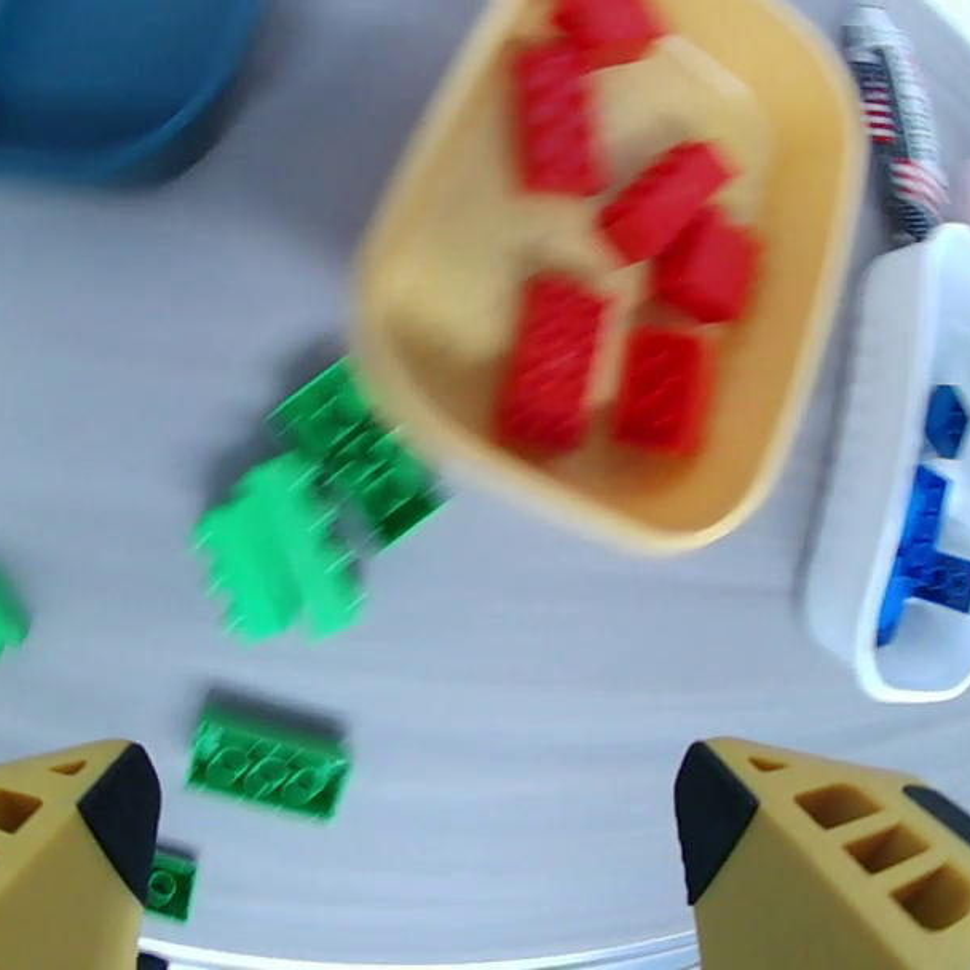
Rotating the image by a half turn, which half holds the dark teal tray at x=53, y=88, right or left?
right
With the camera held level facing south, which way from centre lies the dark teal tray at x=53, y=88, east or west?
east
